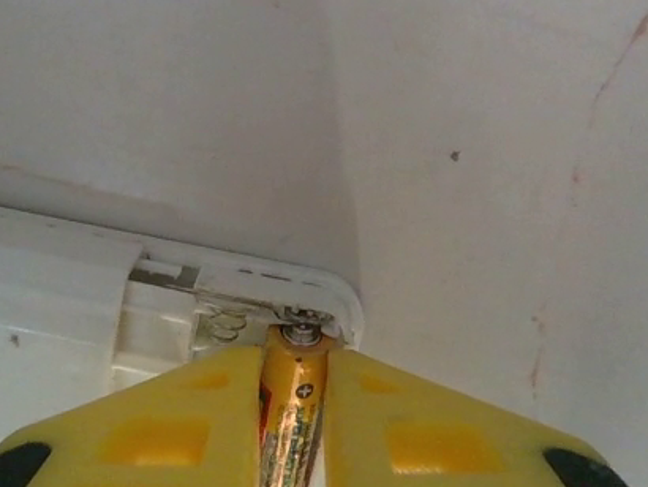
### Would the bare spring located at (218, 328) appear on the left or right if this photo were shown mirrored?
right

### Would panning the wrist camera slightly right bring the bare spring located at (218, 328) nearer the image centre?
no

